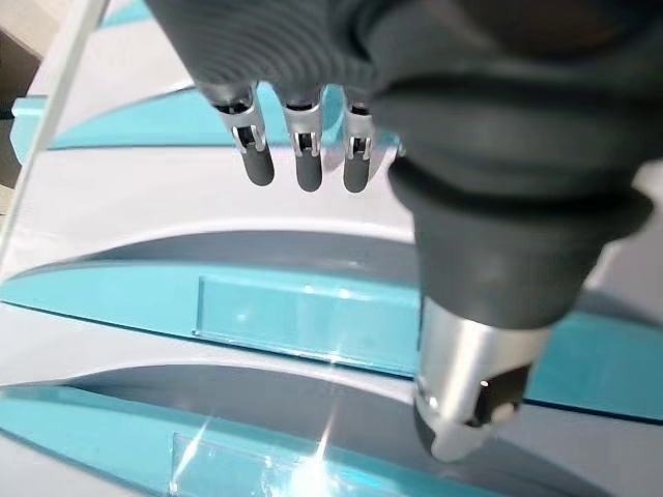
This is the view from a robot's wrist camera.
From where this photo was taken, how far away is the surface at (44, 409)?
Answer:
0.133 metres
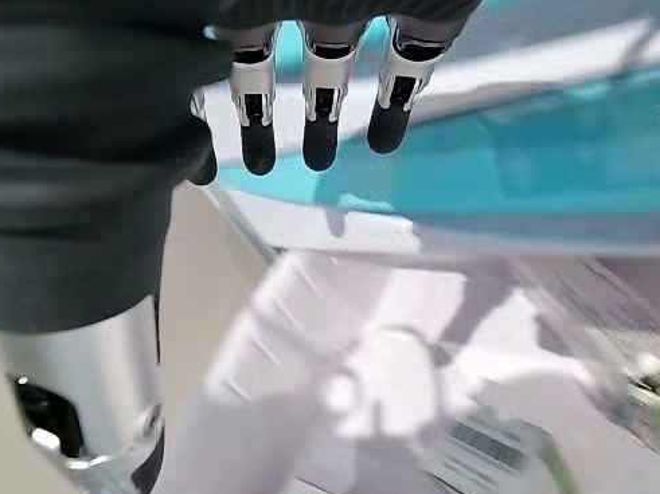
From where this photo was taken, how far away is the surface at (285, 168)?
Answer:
0.236 metres
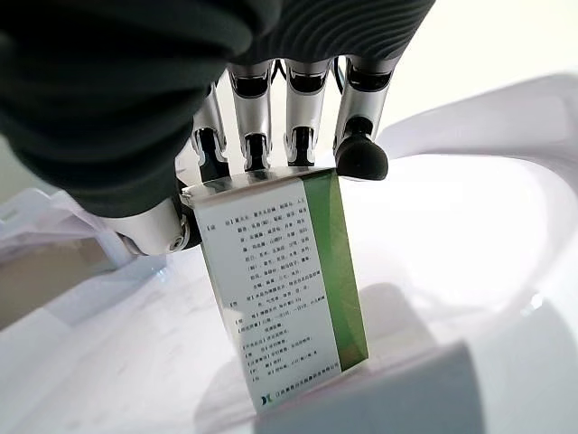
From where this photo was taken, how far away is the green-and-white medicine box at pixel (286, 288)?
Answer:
0.078 metres
